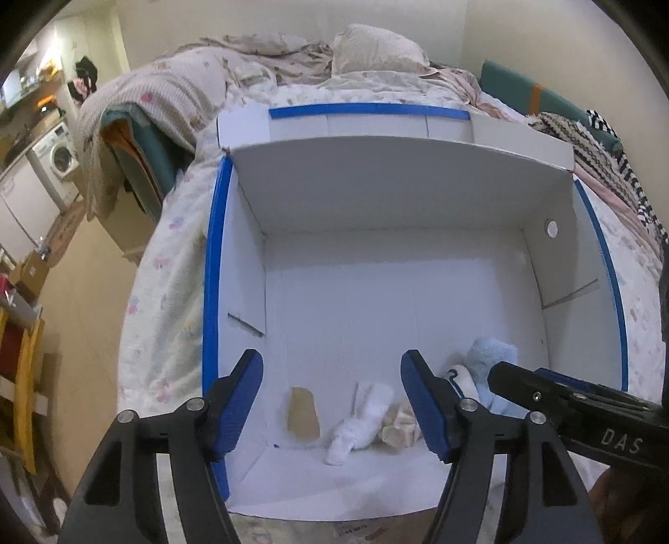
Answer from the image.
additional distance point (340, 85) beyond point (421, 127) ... 35.6 centimetres
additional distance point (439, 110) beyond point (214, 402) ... 25.3 centimetres
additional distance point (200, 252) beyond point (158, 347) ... 6.2 centimetres
